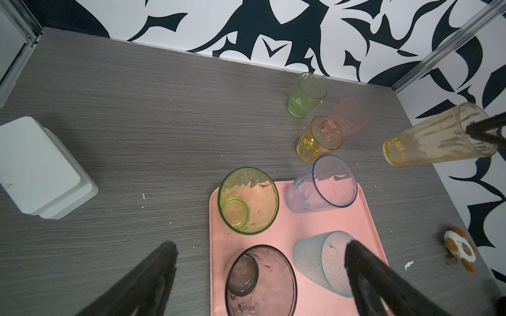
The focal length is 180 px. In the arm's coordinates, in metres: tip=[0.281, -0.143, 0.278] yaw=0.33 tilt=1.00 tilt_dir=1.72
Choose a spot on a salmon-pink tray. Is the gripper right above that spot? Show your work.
Salmon-pink tray: at (292, 227)
Where the gripper would land: (216, 256)
Gap right in the image ≈ 0.152 m
Gap up in the image ≈ 0.049 m
Image right, in the arm's axes = (cos(yaw), sin(yaw)) = (cos(0.33), sin(0.33)) = (0.946, 0.324)
Image up, in the arm's axes = (-sin(yaw), cos(yaw)) = (-0.324, 0.946)
Move = gap right × image right + gap up × image up = 0.152 × (0.946, 0.324) + 0.049 × (-0.324, 0.946) = (0.128, 0.096) m
New position = tip + move = (0.281, -0.143) + (0.128, 0.096) = (0.409, -0.047) m
Length of the move = √(0.128² + 0.096²) = 0.160 m
Lined up (within 0.02 m)? 0.160 ≥ 0.02, so no
